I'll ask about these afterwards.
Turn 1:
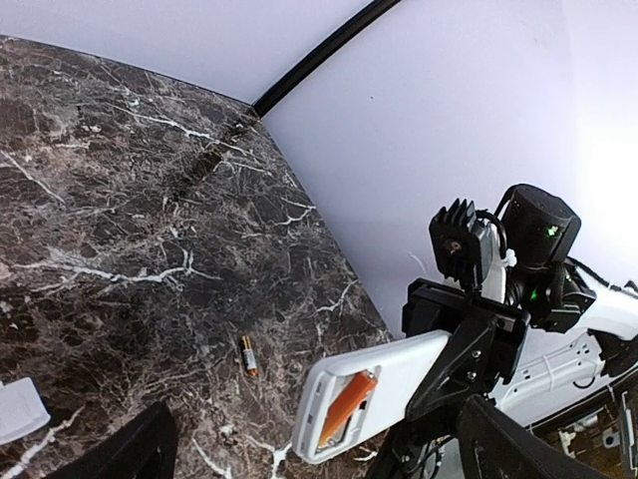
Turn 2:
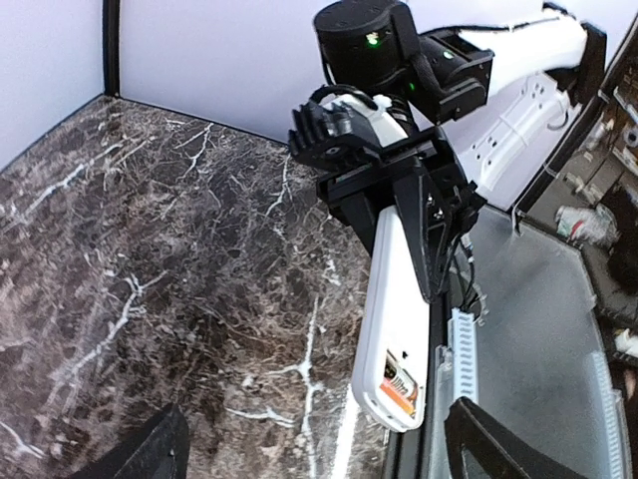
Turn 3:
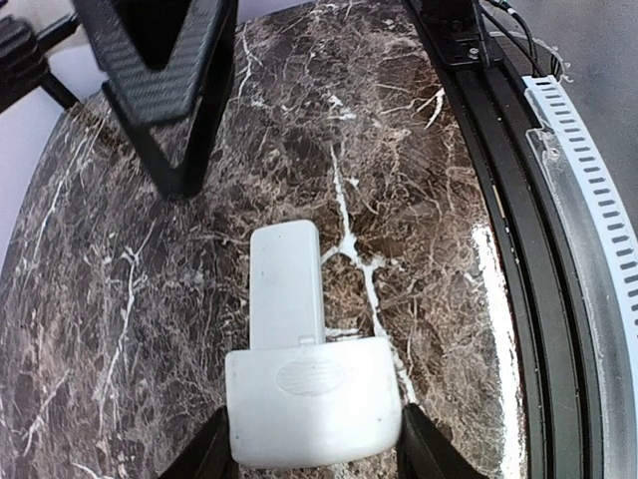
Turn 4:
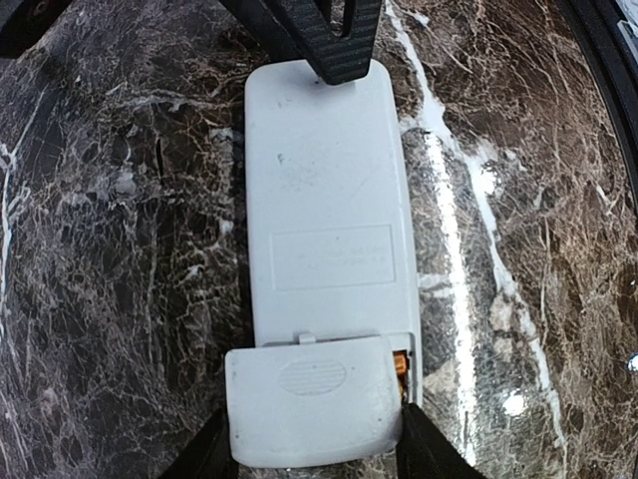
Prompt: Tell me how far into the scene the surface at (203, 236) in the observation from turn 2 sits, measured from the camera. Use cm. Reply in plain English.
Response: It's 45.8 cm away.

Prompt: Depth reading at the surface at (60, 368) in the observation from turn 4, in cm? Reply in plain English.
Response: Close to 12.2 cm.

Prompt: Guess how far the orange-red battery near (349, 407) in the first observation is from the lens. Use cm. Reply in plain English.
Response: It's roughly 13.9 cm from the lens.

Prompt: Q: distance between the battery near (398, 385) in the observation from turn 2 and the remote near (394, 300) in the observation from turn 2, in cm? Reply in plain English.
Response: Looks like 4.1 cm.

